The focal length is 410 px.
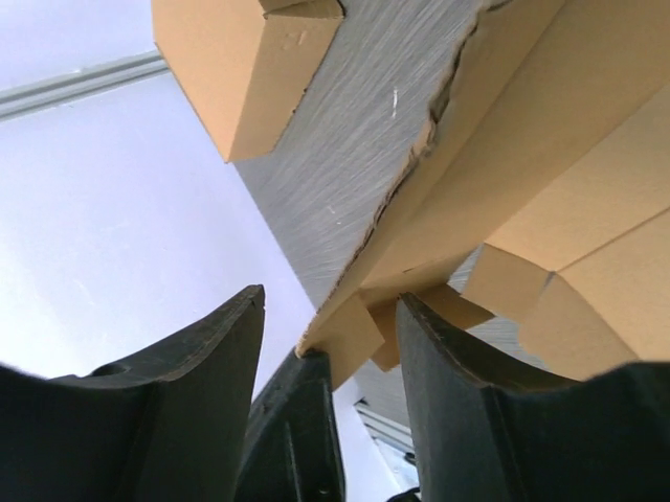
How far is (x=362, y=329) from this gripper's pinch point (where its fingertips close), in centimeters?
7.9

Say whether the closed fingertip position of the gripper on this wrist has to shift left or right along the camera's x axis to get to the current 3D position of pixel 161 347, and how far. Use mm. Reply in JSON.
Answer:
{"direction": "left", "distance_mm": 36}

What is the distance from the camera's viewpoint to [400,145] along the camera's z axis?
12.70 inches

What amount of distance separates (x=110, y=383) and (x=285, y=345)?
69.0 centimetres

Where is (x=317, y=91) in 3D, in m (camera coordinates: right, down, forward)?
(-0.018, -0.148, 0.380)

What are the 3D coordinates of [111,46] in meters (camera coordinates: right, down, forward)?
(-0.355, -0.322, 0.640)

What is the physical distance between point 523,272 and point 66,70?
724mm

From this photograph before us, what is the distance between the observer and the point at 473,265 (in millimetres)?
302

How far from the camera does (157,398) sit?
0.063 m

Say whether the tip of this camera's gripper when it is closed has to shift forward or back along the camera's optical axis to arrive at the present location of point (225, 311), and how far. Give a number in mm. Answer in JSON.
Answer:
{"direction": "back", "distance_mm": 31}

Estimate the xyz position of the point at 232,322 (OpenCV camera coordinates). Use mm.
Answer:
(-27, 19, 108)

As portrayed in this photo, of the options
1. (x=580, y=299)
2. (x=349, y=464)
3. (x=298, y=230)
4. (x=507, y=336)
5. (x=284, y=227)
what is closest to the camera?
(x=580, y=299)

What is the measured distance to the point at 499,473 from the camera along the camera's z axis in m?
0.064

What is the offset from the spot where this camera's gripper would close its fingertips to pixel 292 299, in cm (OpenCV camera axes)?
(-7.8, 7.2, 60.0)

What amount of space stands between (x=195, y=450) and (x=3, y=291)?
68.5cm

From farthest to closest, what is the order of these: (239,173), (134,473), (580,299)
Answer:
(239,173) → (580,299) → (134,473)

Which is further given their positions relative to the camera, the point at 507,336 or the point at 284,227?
the point at 284,227

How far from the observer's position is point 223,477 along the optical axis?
3.95 inches

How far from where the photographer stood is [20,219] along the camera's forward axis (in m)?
0.609

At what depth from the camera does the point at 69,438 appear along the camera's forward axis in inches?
1.88

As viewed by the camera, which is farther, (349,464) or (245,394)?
(349,464)

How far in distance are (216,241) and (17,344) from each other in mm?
321

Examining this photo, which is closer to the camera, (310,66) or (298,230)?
(310,66)

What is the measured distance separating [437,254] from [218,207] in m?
0.557

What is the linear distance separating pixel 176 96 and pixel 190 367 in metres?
0.756

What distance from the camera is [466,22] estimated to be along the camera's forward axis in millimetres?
228

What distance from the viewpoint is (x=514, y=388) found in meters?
0.063
